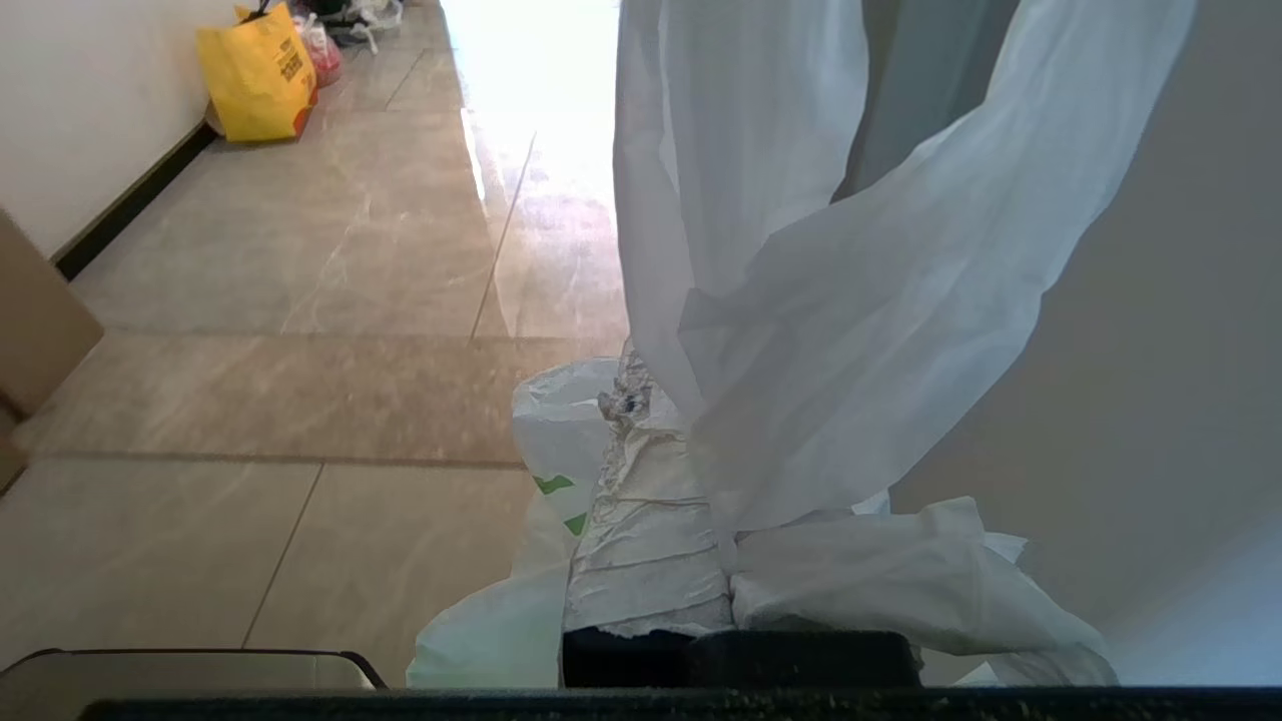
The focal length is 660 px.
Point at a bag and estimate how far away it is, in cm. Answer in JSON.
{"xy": [255, 63], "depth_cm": 139.5}
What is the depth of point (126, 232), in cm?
126.5
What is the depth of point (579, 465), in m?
0.25
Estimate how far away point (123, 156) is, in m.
1.29
